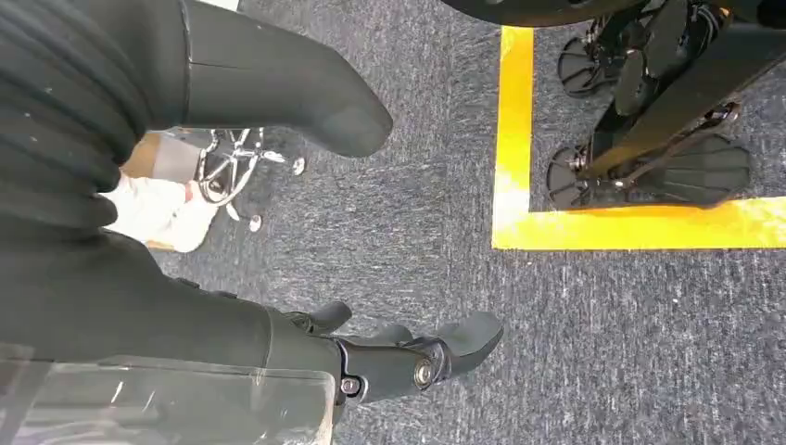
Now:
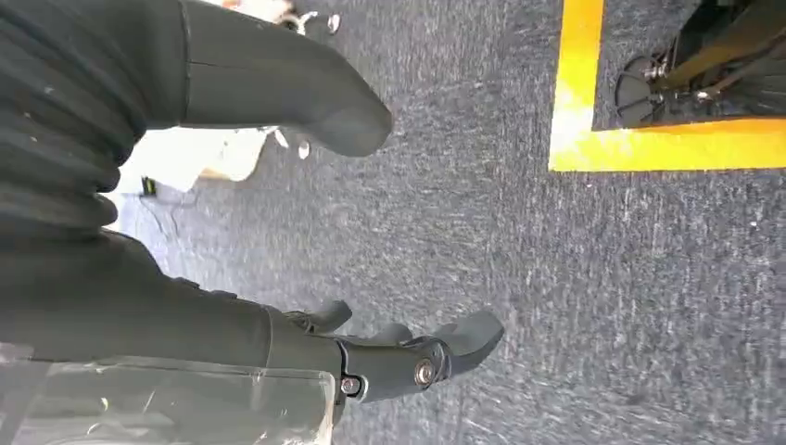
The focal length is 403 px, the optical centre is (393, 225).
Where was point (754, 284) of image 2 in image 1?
[682, 358]
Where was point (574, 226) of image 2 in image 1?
[518, 302]
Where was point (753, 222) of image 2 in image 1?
[674, 298]
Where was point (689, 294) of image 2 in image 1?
[627, 369]
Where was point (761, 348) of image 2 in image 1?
[697, 423]
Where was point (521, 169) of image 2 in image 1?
[466, 246]
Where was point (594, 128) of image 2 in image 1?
[531, 209]
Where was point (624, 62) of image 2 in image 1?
[552, 152]
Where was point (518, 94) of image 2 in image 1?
[461, 176]
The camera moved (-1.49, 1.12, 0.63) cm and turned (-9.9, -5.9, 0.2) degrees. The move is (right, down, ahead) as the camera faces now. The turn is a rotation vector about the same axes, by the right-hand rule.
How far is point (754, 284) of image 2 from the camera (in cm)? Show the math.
Same point in image 1: (682, 358)
Lens distortion: small
With the camera's turn undone = (682, 358) rotated by (9.9, 5.9, -0.2) degrees = (736, 291)
Disparity in x = 736 - 754 = -18 px
Pixels from centre = 736 - 393 = 343 px
Depth = (focal length * move right - pixels from centre * move ahead) / disparity = (403 * (-1.49) - 343 * 0.63) / (-18) = (-600.47 - 216.09) / (-18) = -816.56 / (-18) = 45.4 cm
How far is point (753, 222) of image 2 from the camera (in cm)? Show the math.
Same point in image 1: (674, 298)
Lens distortion: small
With the camera's turn undone = (674, 298) rotated by (9.9, 5.9, -0.2) degrees = (735, 229)
Disparity in x = 735 - 753 = -18 px
Pixels from centre = 735 - 393 = 342 px
Depth = (focal length * move right - pixels from centre * move ahead) / disparity = (403 * (-1.49) - 342 * 0.63) / (-18) = (-600.47 - 215.46) / (-18) = -815.93 / (-18) = 45.3 cm
